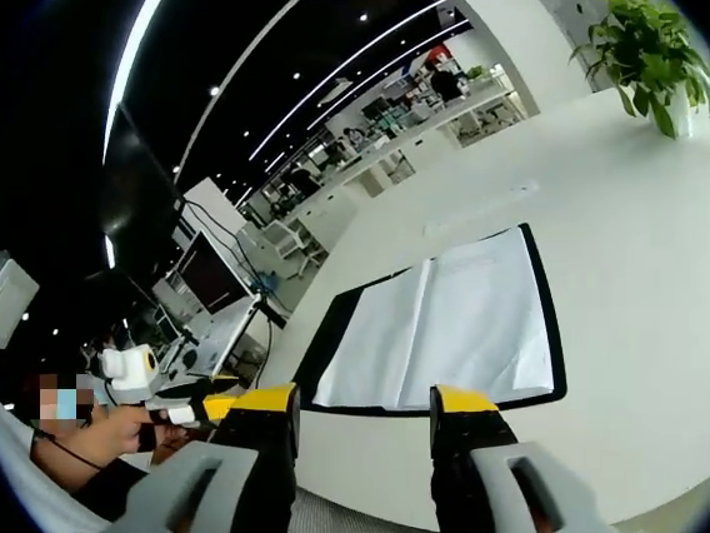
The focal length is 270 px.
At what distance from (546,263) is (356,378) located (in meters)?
0.339

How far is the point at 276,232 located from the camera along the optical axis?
3385mm

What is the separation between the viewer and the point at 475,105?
72.56 inches

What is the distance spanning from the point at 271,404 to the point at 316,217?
9.895 feet

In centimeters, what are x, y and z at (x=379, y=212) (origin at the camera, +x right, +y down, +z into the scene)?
(9.6, -21.5, 102.6)

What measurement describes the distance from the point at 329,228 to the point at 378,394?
2790mm

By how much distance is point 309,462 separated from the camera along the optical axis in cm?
31.0

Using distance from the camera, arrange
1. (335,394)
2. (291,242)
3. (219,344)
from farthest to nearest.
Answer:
(291,242)
(219,344)
(335,394)

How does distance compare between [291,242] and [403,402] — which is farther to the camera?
[291,242]

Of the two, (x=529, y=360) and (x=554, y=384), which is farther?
(x=529, y=360)

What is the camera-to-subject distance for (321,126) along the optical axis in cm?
540.9

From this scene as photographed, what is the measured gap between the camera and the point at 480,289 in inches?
13.93

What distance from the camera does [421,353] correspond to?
34.0 cm

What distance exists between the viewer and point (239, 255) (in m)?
4.176

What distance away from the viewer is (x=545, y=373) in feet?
0.643

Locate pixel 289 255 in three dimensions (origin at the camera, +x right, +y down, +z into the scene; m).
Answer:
(-0.902, -0.149, 3.558)

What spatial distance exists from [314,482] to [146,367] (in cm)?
27.2

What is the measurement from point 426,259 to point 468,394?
1.422ft

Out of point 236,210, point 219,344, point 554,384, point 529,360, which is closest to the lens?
point 554,384

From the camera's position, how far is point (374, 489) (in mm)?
221

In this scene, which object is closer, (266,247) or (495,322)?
(495,322)

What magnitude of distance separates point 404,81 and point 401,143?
9.554 ft

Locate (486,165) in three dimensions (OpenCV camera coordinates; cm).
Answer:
(40.4, -31.3, 69.9)
